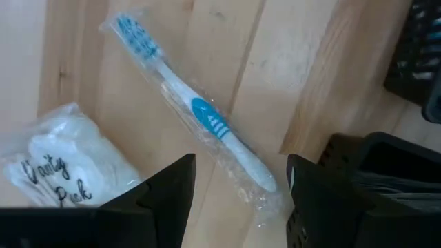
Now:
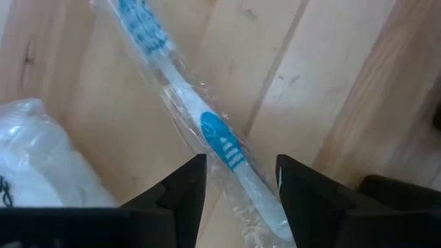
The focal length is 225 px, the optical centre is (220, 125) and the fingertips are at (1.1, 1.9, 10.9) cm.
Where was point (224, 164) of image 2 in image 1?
[214, 136]
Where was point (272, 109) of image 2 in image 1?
[248, 89]
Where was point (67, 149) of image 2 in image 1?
[99, 135]
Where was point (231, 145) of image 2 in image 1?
[217, 121]
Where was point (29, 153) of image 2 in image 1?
[74, 141]
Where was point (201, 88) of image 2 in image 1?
[189, 80]
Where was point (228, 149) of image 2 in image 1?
[215, 123]
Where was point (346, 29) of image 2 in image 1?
[301, 16]
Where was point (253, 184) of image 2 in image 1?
[238, 149]
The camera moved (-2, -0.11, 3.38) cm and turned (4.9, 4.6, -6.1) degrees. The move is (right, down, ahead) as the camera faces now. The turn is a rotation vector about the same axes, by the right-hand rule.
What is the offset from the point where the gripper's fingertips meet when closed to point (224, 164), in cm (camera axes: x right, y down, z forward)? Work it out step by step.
In image 1: (214, 136)
Lens distortion: small
Corrected for the turn = (214, 136) rotated by (-4.9, -4.6, 6.1) degrees = (194, 154)
Disparity in x = 194 - 224 = -30 px
Pixels from centre = 194 - 220 = -26 px
Depth = (focal length * move right - pixels from centre * move ahead) / disparity = (225 * (-2) - (-26) * 3.38) / (-30) = (-450 - (-87.88)) / (-30) = -362.12 / (-30) = 12.1 cm
Right of the camera = (x - centre x) * depth / focal length = (224 - 220) * 12.1 / 225 = 0.2 cm
Down from the camera = (y - centre y) * depth / focal length = (164 - 125) * 12.1 / 225 = 2.1 cm
Offset = (right, down, depth) - fingertips = (0.2, 2.1, 12.1) - (1.1, 1.9, 10.9) = (-0.9, 0.2, 1.2) cm
Would the fingertips close on that exact spot? maybe
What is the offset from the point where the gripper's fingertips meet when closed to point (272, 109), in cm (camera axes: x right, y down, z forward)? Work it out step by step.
In image 1: (248, 89)
Lens distortion: small
Corrected for the turn = (248, 89) rotated by (-4.9, -4.6, 6.1) degrees = (232, 111)
Disparity in x = 232 - 272 = -40 px
Pixels from centre = 232 - 220 = 12 px
Depth = (focal length * move right - pixels from centre * move ahead) / disparity = (225 * (-2) - 12 * 3.38) / (-40) = (-450 - 40.56) / (-40) = -490.56 / (-40) = 12.3 cm
Right of the camera = (x - centre x) * depth / focal length = (272 - 220) * 12.3 / 225 = 2.8 cm
Down from the camera = (y - centre y) * depth / focal length = (109 - 125) * 12.3 / 225 = -0.9 cm
Offset = (right, down, depth) - fingertips = (2.8, -0.9, 12.3) - (1.1, 1.9, 10.9) = (1.7, -2.8, 1.4) cm
Would the fingertips close on that exact spot? no
